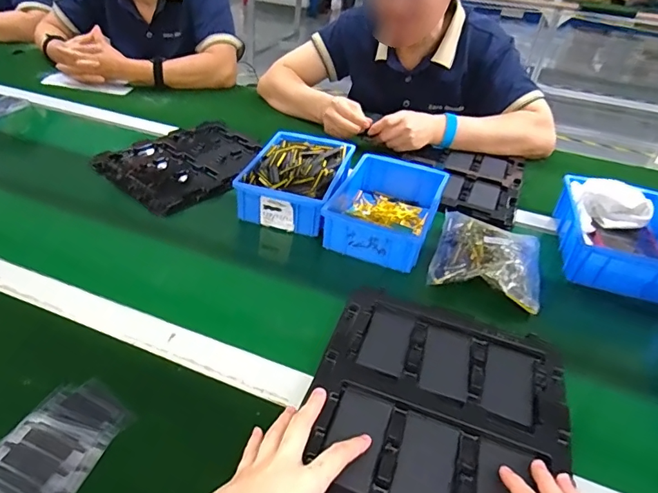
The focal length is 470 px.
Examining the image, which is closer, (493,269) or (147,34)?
(493,269)

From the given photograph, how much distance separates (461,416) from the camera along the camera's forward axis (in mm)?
425

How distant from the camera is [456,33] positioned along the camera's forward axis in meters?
0.976

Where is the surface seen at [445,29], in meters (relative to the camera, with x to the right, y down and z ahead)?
(0.234, -0.440, 0.976)

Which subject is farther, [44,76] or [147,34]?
[147,34]

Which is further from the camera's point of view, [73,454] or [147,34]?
[147,34]

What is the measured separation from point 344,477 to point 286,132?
0.590 meters

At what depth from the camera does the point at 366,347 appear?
1.571ft

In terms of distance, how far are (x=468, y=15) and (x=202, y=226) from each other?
0.710 metres

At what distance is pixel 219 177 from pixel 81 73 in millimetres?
556

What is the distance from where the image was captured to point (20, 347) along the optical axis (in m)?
0.454

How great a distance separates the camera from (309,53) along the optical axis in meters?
1.047

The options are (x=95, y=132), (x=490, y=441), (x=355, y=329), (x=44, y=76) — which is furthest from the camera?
(x=95, y=132)

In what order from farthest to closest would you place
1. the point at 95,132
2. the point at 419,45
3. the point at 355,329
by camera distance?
the point at 95,132 > the point at 419,45 > the point at 355,329

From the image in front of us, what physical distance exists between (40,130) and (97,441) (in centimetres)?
161.5

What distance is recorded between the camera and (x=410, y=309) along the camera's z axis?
54.2cm

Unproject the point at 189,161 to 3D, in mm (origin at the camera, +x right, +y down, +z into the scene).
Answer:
(-248, -150, 817)

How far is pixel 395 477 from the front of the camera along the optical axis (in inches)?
14.68

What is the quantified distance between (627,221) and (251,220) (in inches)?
21.34

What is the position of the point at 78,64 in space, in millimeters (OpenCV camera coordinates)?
(-576, -419, 1040)

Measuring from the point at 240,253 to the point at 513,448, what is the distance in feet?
1.451

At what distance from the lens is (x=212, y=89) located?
44.41 inches

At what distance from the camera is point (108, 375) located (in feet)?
1.463
